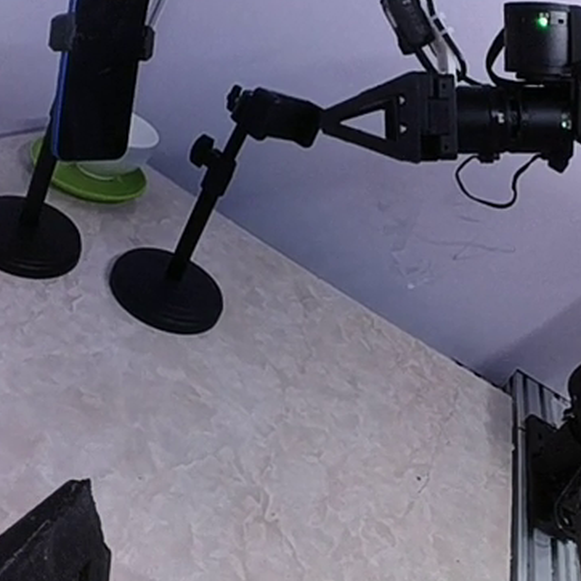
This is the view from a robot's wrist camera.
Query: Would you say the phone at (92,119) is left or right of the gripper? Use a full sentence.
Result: Relative to the end effector, the phone at (92,119) falls on the left.
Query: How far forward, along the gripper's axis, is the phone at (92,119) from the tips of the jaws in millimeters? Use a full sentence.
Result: The phone at (92,119) lies ahead of the gripper tips, along the gripper axis, by 332mm.
